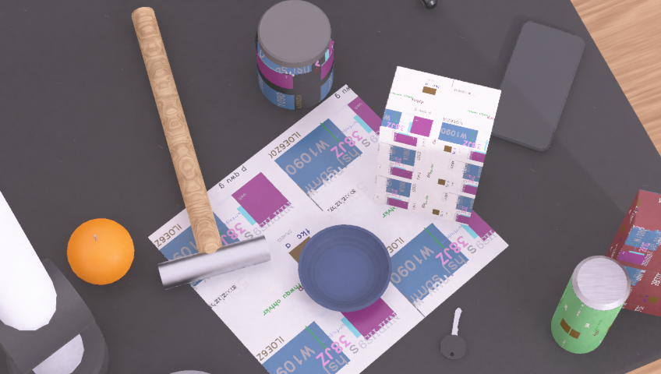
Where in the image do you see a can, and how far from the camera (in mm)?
[590, 304], 1237 mm

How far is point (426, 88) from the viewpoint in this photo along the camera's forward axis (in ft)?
4.209

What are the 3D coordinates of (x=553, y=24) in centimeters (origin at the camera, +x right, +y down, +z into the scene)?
(24.5, -17.9, 151.4)

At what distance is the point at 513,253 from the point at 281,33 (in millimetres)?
323

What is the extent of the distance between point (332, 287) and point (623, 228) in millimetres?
296

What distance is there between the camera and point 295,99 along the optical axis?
143.9 cm

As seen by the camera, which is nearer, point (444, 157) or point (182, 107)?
point (444, 157)

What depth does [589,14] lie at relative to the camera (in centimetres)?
228.2

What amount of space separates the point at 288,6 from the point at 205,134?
16.5 cm

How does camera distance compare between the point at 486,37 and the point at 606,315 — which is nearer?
the point at 606,315

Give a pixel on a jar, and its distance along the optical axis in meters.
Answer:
(295, 54), 1.378 meters

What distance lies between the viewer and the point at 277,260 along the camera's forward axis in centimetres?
139.4

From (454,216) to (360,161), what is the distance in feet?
0.388

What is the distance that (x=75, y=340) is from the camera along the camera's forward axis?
50.30 inches

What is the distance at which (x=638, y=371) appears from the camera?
2.024m

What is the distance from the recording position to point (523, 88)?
147.0cm

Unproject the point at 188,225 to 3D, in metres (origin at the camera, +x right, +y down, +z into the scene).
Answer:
(-0.145, 0.039, 1.409)

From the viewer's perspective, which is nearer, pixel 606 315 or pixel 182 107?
pixel 606 315

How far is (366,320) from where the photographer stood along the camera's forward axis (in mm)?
1367
